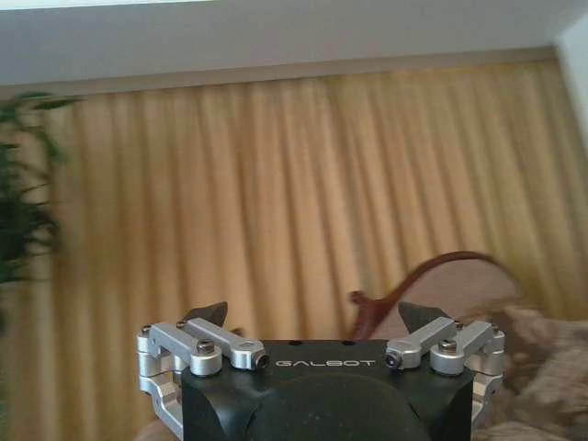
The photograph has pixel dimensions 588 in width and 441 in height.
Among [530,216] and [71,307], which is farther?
[530,216]

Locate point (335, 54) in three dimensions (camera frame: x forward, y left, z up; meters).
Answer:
(2.079, -0.231, 0.983)

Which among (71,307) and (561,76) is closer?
(71,307)

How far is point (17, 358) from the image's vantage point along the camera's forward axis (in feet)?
6.286

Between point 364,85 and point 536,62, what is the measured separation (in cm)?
133.8

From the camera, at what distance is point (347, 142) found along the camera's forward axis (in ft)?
7.743

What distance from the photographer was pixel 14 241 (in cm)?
148.7

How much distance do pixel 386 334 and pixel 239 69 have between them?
66.68 inches

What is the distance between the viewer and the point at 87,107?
2.182 m

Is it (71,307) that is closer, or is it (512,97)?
(71,307)

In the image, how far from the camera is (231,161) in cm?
223.2

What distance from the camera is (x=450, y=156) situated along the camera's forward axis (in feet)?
7.968

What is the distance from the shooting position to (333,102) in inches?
94.04

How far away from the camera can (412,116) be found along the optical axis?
244.9cm

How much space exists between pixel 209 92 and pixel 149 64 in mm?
444

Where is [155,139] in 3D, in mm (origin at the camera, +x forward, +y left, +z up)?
(2202, 853, 525)

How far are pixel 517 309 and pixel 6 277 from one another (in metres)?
1.997

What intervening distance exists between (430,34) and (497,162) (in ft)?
3.296

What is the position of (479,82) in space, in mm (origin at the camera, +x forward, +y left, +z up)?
(2559, -1305, 1017)

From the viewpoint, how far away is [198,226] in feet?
7.067

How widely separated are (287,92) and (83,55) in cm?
115.2
